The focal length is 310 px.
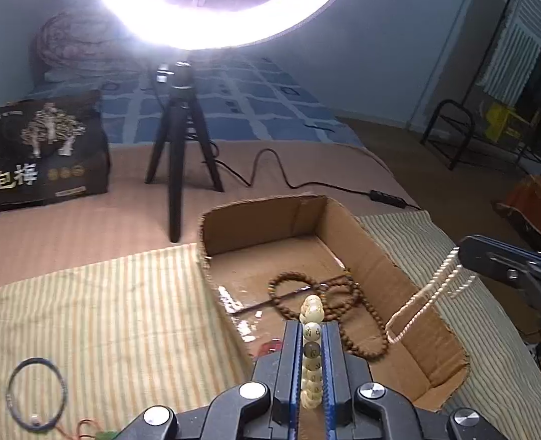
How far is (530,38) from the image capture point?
117.5 centimetres

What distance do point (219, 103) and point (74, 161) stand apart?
49.7cm

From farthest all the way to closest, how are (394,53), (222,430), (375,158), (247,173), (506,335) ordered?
(394,53) > (375,158) > (247,173) > (506,335) > (222,430)

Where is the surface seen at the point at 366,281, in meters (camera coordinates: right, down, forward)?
(0.107, 0.068, 0.327)

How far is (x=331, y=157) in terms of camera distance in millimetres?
603

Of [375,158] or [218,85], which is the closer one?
[375,158]

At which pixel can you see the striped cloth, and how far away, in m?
(109,327), 0.250 m

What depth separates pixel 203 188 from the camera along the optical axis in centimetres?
44.7

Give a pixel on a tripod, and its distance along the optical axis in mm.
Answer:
(179, 177), 345 mm

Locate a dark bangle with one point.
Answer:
[37,394]

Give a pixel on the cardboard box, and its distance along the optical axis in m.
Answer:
(259, 210), 0.335 m

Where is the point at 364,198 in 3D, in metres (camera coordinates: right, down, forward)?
(0.160, -0.040, 0.511)

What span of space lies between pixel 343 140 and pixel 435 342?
0.555 meters

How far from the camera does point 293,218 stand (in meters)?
0.366

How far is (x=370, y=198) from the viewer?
1.683 feet

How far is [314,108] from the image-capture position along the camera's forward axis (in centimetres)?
88.0

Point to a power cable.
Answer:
(283, 173)

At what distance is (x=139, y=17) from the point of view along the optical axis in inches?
9.07

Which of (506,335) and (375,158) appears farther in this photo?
(375,158)

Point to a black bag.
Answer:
[37, 157]

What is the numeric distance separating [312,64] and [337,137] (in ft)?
3.604

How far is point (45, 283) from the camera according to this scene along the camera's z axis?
10.39 inches

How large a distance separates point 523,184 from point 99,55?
77.38 inches
